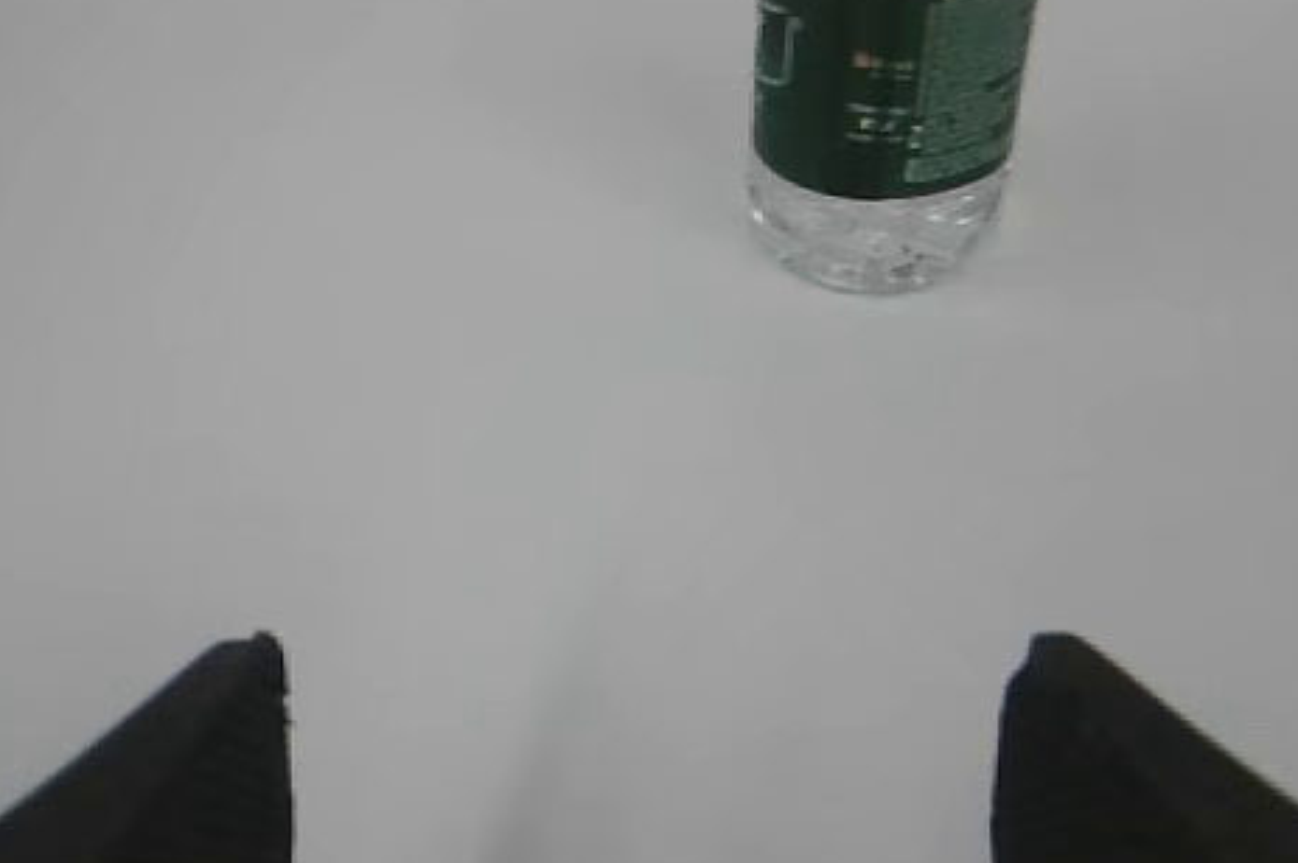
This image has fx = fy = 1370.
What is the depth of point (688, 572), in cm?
25.4
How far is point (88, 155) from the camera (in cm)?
36.2
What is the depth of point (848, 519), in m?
0.264
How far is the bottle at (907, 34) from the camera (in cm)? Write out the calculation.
True size ≈ 5.5 cm
Opposite edges: (758, 30), (1029, 39)
Apparent size = √((1029 − 758)² + (39 − 30)²) = 271 px
Depth = focal length × true size ÷ apparent size = 1370 × 5.5 ÷ 271 = 27.8 cm
